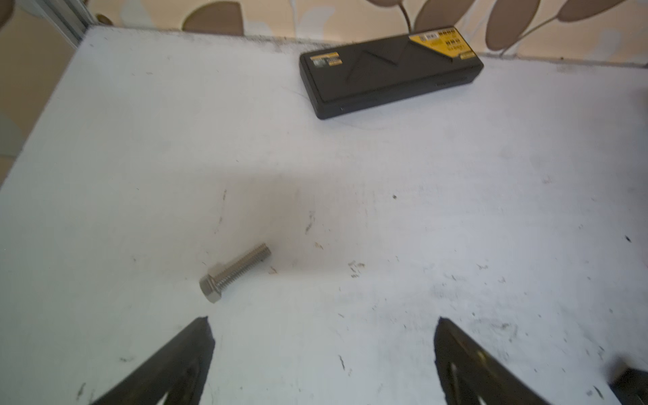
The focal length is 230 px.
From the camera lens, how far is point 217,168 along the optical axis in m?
0.261

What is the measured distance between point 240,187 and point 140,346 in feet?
0.526

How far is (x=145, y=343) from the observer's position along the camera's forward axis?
197 millimetres

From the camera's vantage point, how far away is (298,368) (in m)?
0.196

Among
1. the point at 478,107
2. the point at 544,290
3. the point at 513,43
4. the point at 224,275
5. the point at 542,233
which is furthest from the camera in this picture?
the point at 513,43

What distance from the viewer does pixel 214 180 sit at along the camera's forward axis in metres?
0.256

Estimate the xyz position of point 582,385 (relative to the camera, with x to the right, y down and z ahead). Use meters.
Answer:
(0.237, 0.157, 0.205)

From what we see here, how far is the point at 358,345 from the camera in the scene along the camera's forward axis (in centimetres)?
20.5

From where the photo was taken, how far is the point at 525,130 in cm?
31.1

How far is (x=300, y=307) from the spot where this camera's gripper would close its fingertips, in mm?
127

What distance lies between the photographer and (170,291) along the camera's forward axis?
21.3cm

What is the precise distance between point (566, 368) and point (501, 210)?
0.485 feet

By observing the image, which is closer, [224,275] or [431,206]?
[224,275]

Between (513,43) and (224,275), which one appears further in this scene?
(513,43)

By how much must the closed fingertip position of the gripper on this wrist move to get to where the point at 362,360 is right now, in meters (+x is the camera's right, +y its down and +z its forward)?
(0.036, 0.082, 0.106)

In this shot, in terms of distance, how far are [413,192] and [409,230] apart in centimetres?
4.4

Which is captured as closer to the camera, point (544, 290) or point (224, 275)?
point (224, 275)

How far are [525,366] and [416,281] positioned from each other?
0.115 m

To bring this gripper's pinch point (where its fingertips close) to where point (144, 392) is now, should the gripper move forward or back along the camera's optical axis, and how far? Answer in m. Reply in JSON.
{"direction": "back", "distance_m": 0.034}

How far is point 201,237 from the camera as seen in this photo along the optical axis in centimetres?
23.2

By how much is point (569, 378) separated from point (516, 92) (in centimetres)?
33.8

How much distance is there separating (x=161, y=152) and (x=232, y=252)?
148mm

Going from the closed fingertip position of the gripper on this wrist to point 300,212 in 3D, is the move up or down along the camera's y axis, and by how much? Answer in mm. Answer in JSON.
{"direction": "up", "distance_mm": 40}

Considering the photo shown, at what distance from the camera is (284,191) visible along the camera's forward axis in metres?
0.255

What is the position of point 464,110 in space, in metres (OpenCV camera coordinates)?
(0.199, -0.120, 0.316)

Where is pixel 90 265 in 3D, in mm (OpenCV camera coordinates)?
(-223, 57, 216)

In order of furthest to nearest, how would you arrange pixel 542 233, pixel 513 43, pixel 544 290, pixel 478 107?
pixel 513 43, pixel 478 107, pixel 542 233, pixel 544 290
